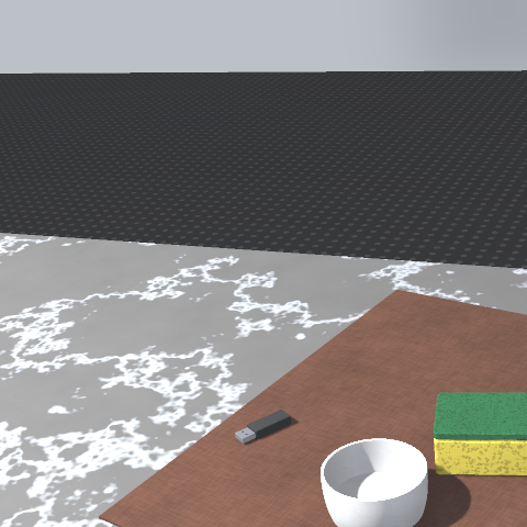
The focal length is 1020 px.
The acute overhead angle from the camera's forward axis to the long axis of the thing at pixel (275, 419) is 61°.
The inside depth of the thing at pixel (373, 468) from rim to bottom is 0.026 meters.
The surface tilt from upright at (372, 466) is 9°.
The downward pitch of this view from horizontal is 23°.
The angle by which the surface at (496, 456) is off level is 90°.
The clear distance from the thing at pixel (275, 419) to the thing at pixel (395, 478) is 0.097 meters.
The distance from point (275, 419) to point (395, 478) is 0.128 meters.
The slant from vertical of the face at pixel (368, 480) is 90°.
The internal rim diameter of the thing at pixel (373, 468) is 0.069 meters.
